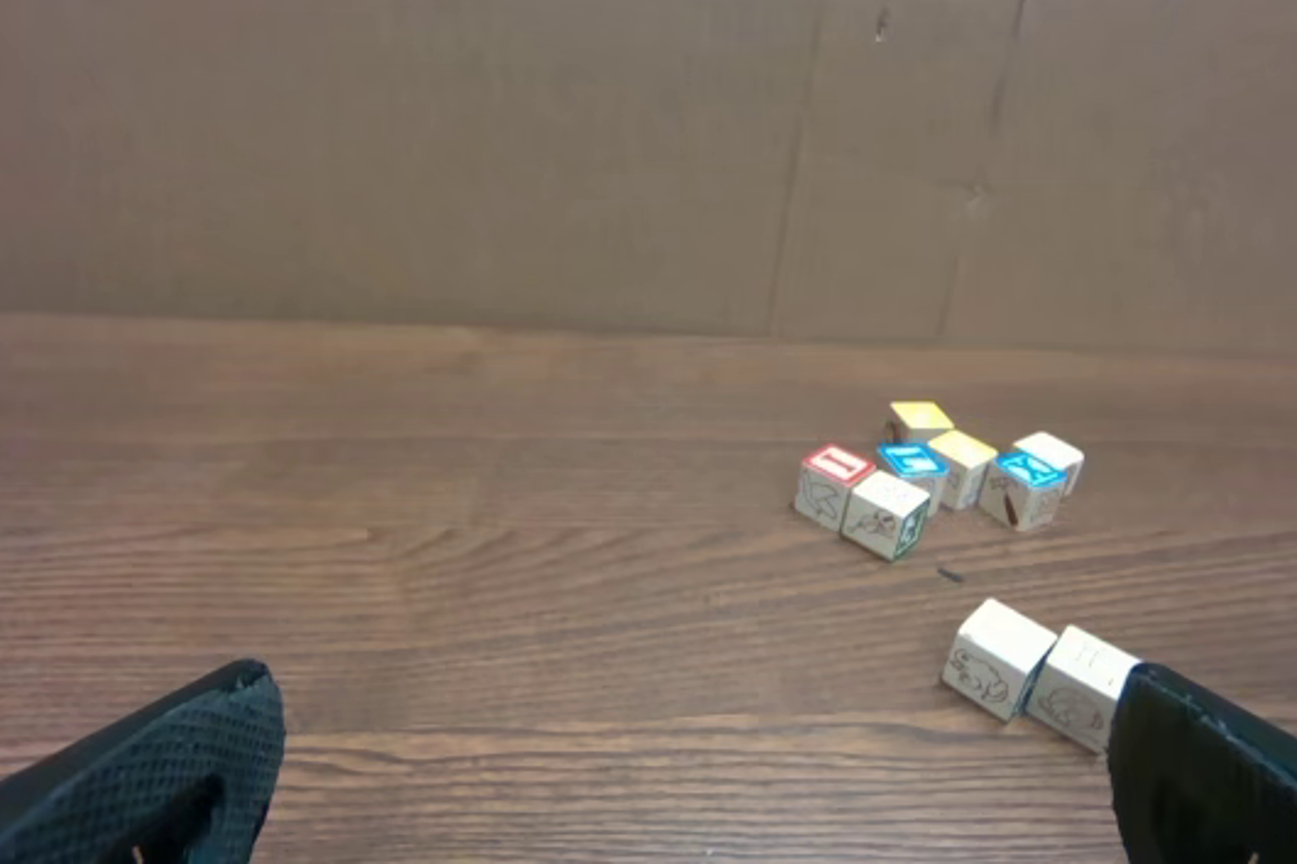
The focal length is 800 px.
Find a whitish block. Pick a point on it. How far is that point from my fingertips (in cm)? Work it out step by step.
Where the fingertips would meet: at (674, 706), depth: about 9.5 cm
Whitish block: at (1085, 671), depth: about 30.2 cm
Ahead = object depth - fingertip depth = 30.2 - 9.5 = 20.7 cm
Right of the fingertips: about 15.5 cm
Down from the fingertips: about 6.1 cm
Total distance = sqrt(ahead^2 + right^2 + down^2) = sqrt(20.7^2 + 15.5^2 + 6.1^2) = 26.6 cm
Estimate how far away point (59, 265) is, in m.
0.562
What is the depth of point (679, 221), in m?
0.590
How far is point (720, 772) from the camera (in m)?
0.285
